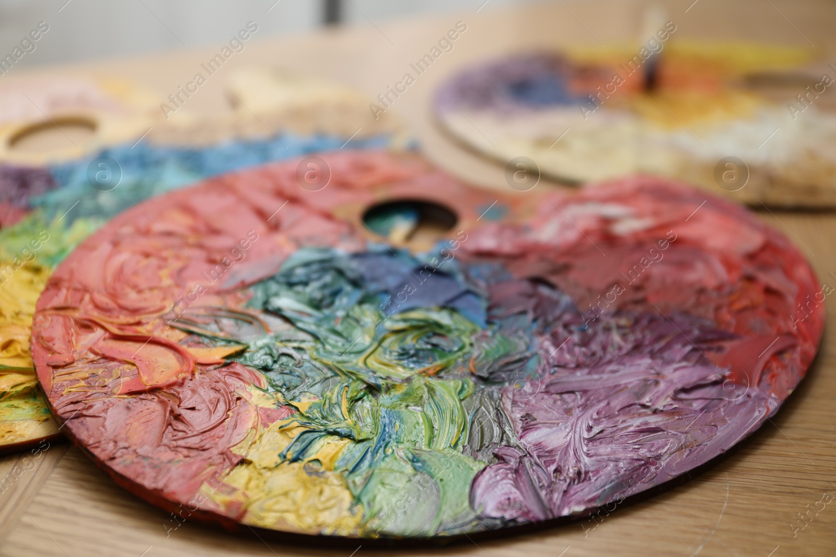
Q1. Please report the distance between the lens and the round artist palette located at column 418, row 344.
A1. 42.3 cm or so.

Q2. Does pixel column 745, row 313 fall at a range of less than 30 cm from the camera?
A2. no

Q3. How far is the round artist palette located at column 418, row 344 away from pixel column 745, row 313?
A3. That's roughly 12.9 cm.

